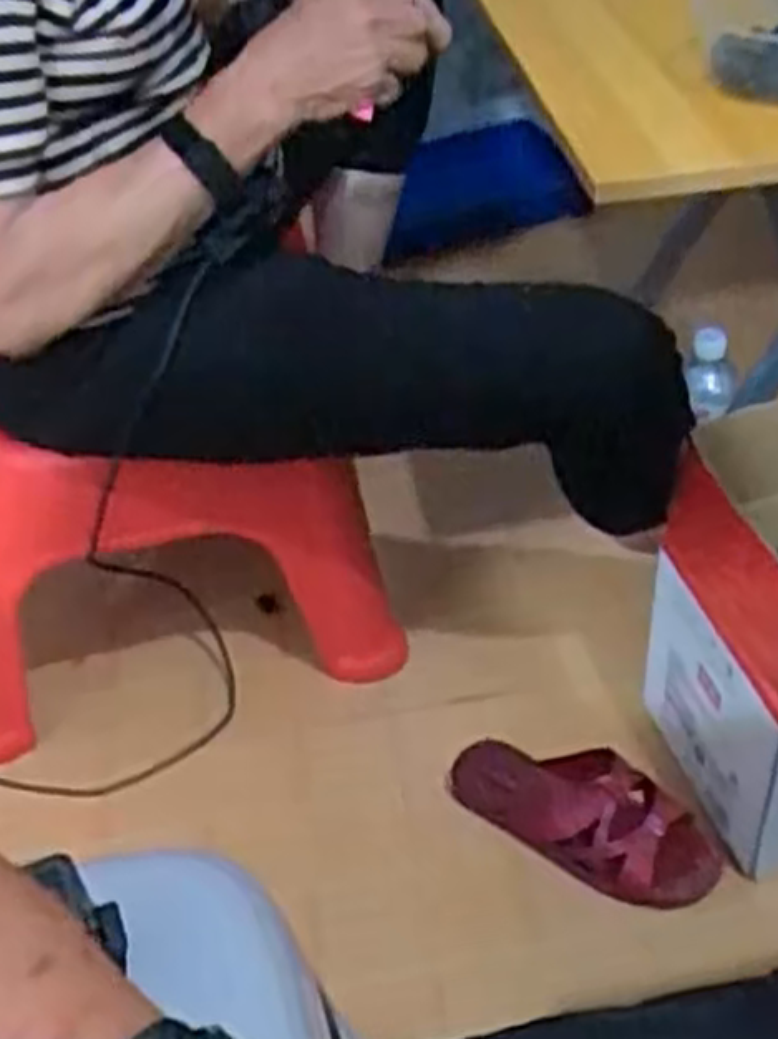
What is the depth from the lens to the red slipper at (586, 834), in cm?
97.9
